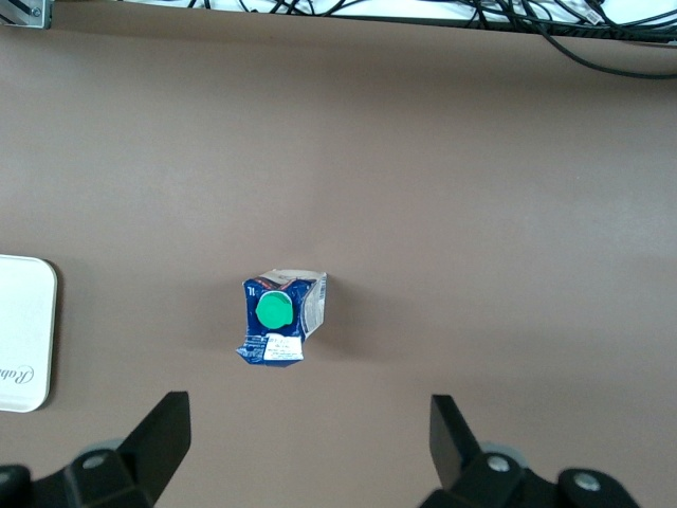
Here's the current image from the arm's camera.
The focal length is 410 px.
<question>What is the Euclidean distance from the gripper fingertips to the milk located at (280,316)? I need it in meters. Number only.</question>
<answer>0.210</answer>
